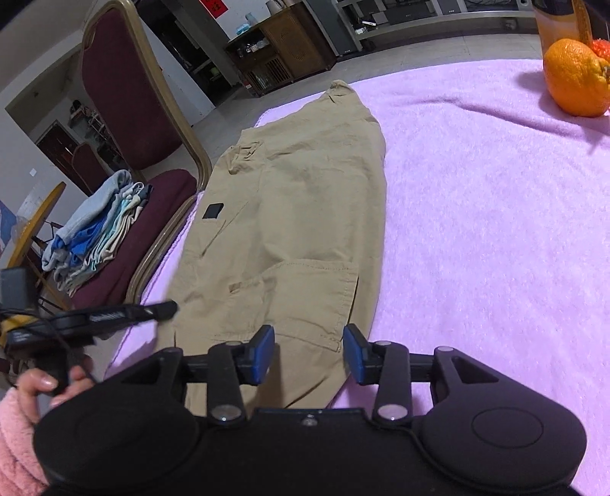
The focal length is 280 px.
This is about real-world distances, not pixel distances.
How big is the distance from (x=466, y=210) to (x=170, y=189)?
494 mm

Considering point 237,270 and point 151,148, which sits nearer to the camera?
point 237,270

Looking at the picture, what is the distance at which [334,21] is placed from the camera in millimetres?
1548

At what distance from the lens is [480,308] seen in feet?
0.524

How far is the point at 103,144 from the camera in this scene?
11.870 ft

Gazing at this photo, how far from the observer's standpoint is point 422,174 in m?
0.249

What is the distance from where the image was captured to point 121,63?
37.9cm

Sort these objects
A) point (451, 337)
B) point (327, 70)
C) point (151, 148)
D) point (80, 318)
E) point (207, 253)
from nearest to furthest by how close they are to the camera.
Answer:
point (451, 337) < point (80, 318) < point (207, 253) < point (151, 148) < point (327, 70)

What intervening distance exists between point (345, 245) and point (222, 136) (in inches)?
86.96

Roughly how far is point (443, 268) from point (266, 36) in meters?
2.345

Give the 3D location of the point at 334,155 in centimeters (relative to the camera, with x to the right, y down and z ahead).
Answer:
(2.6, -12.0, 29.9)

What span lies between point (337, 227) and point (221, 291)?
0.117 m

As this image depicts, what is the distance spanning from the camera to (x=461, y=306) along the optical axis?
168mm

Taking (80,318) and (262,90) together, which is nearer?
(80,318)

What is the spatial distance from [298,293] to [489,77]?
0.408m

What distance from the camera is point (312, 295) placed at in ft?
0.604

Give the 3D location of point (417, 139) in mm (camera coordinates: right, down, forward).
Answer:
(120, -140, 280)

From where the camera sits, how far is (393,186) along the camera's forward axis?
260mm

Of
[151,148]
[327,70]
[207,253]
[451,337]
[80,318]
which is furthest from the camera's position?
[327,70]

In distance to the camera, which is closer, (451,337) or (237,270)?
(451,337)

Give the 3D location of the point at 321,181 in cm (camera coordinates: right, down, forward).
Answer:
(1.1, -8.3, 27.8)

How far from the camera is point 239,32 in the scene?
6.164ft

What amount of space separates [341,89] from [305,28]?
72.75 inches
